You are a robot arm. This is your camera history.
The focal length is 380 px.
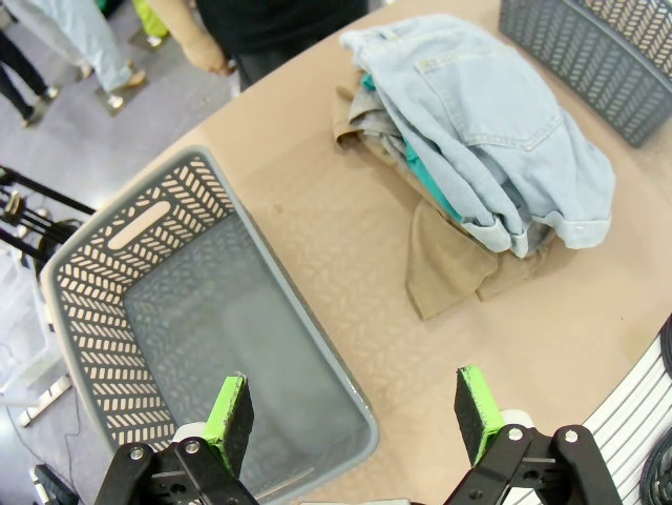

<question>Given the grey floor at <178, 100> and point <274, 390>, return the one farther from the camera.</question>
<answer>grey floor at <178, 100></answer>
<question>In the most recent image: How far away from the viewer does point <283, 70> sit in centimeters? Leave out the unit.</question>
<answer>49.6</answer>
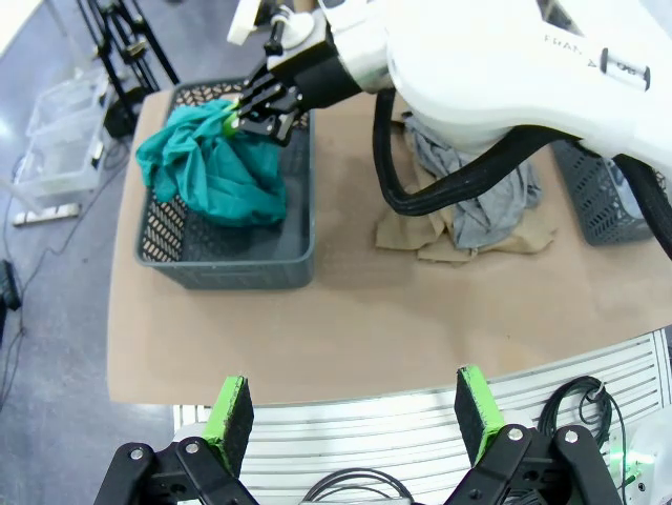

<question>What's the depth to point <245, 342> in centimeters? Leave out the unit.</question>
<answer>51.0</answer>
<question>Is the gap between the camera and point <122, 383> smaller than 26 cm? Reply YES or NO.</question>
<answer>NO.</answer>
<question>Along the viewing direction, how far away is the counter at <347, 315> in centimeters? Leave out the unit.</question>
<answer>52.3</answer>
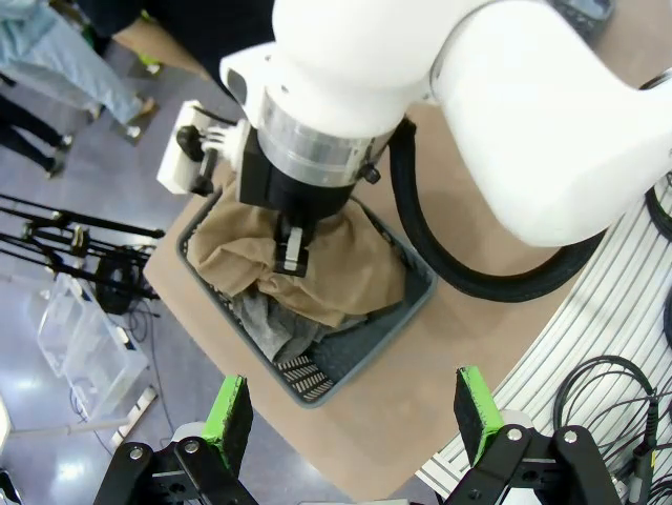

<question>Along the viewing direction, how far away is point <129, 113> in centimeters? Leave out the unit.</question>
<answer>183.5</answer>
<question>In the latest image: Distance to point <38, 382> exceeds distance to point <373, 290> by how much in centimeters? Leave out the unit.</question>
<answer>152.0</answer>
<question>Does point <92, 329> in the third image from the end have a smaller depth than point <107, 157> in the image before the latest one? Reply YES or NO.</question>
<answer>YES.</answer>
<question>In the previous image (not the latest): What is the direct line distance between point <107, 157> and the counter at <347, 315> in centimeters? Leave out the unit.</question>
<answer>178.2</answer>
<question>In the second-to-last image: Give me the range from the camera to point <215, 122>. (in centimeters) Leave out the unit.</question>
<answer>39.6</answer>
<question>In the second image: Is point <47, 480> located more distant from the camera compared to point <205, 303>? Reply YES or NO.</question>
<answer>YES.</answer>
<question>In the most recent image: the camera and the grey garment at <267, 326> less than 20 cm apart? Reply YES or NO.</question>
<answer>NO.</answer>
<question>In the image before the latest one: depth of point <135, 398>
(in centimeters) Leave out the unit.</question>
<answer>47.8</answer>
